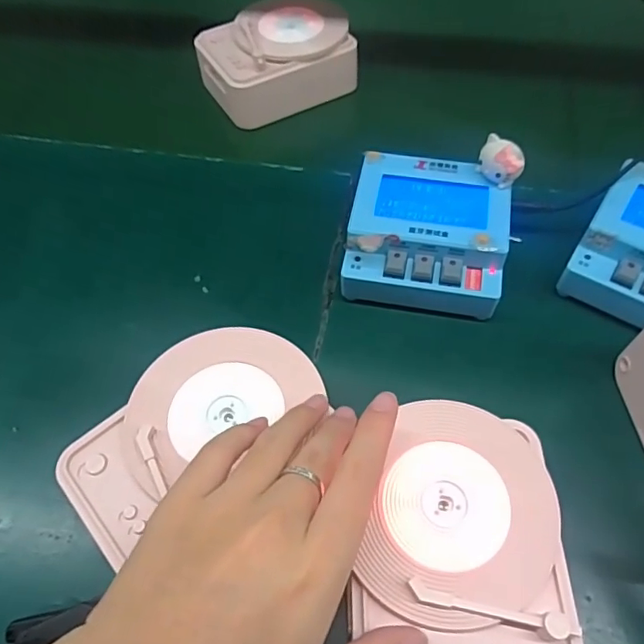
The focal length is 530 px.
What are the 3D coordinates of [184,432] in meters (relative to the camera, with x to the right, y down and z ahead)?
(-0.069, 0.055, 0.264)

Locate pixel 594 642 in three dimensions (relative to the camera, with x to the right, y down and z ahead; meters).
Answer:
(0.133, 0.156, 0.247)

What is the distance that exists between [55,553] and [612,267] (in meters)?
0.365

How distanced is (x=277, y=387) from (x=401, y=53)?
22.44 inches

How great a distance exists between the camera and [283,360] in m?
0.282

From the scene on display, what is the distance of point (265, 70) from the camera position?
0.457 m

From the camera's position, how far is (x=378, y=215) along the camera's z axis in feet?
1.124

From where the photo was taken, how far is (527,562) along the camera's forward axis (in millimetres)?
225

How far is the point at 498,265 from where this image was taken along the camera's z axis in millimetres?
331

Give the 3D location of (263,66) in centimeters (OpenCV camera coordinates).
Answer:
(-4.9, -21.5, 45.6)

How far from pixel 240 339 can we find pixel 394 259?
4.47 inches

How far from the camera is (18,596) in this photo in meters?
0.271

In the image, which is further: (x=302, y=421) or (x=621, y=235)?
(x=621, y=235)

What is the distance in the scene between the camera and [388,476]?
24.7 cm

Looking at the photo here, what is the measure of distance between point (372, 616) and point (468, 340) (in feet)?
0.611

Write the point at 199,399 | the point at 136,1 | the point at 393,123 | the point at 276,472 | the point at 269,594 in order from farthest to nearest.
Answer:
the point at 136,1 > the point at 393,123 > the point at 199,399 > the point at 276,472 > the point at 269,594

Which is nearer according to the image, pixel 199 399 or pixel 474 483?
pixel 474 483

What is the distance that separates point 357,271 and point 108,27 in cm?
158.8

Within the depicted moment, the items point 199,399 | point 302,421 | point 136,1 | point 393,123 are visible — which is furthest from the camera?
point 136,1

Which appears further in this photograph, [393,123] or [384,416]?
[393,123]

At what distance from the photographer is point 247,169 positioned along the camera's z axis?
0.436m

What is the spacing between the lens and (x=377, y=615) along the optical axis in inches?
8.67

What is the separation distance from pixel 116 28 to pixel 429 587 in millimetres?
1778
